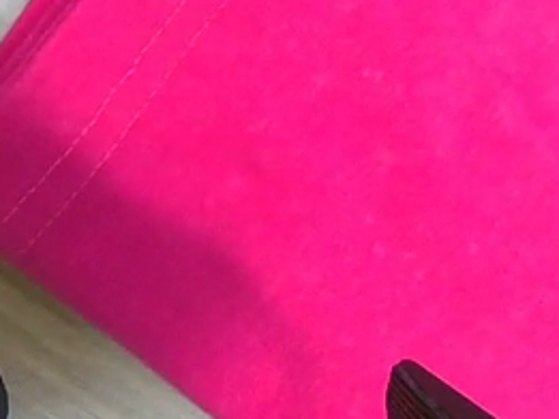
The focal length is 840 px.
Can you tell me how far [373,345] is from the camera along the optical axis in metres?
0.192

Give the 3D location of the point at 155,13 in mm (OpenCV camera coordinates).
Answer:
(-24, -37, 161)

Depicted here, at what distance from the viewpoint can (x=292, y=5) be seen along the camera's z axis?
0.173 meters

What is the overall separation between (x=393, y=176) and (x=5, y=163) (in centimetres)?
8.3

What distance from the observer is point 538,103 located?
0.201 metres

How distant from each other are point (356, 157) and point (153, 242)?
0.048 m

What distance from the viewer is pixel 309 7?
0.174 meters

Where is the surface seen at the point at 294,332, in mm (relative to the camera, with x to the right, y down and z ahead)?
(3, 27, 184)

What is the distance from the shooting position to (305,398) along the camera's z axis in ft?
0.612

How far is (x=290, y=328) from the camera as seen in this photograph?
0.600 ft

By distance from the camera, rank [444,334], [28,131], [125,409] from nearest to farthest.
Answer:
[28,131] → [125,409] → [444,334]

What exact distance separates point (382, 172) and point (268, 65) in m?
0.035

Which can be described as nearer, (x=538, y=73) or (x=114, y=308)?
(x=114, y=308)

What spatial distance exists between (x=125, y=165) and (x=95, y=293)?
0.086 ft

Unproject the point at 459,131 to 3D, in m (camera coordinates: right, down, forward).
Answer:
(0.040, -0.017, 0.191)

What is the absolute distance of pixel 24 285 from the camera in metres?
0.164

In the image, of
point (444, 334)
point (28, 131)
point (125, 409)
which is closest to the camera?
point (28, 131)

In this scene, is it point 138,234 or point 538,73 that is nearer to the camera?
point 138,234

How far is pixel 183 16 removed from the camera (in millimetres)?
163

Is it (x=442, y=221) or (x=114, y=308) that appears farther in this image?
(x=442, y=221)

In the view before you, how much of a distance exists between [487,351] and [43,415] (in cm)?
10.5

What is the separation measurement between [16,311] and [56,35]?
0.179 feet

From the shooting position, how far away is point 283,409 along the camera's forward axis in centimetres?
18.5
